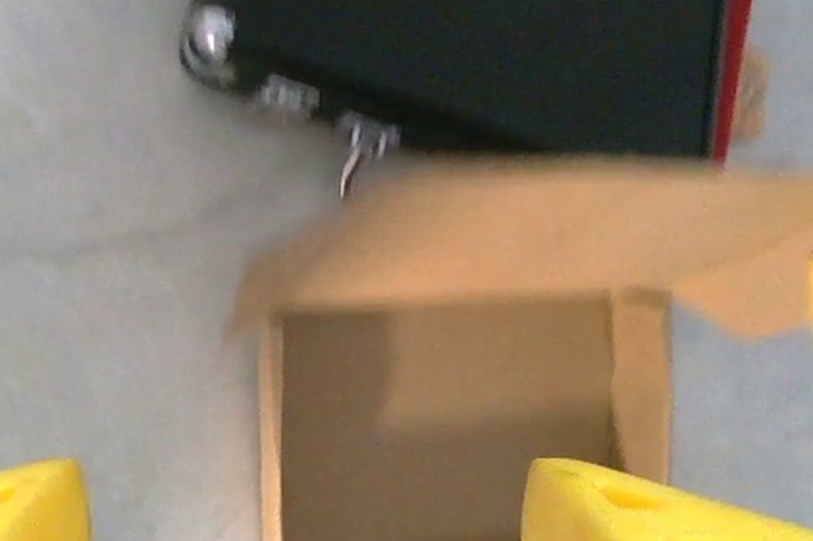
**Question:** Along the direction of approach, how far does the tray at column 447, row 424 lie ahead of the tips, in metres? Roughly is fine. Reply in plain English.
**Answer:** Looking down the gripper's axis, the fingertips are behind the tray at column 447, row 424 by 0.25 m.

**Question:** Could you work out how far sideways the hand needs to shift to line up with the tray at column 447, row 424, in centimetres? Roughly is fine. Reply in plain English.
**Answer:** The left-right offset of the tray at column 447, row 424 with respect to the end effector is 8 cm to the right.

